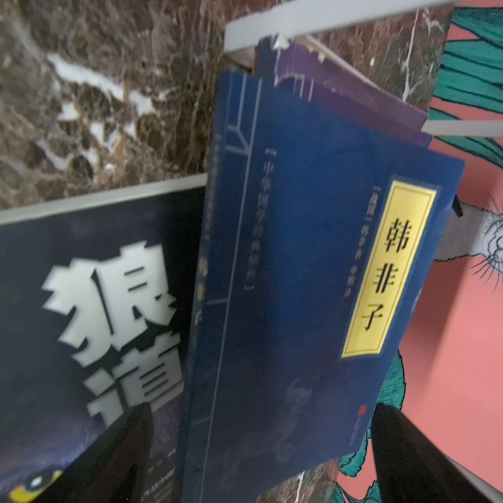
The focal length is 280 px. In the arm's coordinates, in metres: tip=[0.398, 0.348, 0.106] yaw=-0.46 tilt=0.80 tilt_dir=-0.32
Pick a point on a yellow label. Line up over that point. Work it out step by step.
Yellow label: pixel (389, 270)
Where the gripper would land: (207, 380)
Gap right in the image ≈ 0.099 m
Gap up in the image ≈ 0.022 m
Image right, in the arm's axes = (cos(yaw), sin(yaw)) = (cos(-0.46), sin(-0.46)) = (0.896, -0.444)
Image up, in the arm's axes = (-sin(yaw), cos(yaw)) = (0.444, 0.896)
Move = gap right × image right + gap up × image up = 0.099 × (0.896, -0.444) + 0.022 × (0.444, 0.896) = (0.098, -0.024) m
Goal = tip + move = (0.398, 0.348) + (0.098, -0.024) = (0.496, 0.324) m
Length of the move = √(0.098² + (-0.024)²) = 0.101 m
Already lined up (within 0.02 m)? 0.101 ≥ 0.02, so no
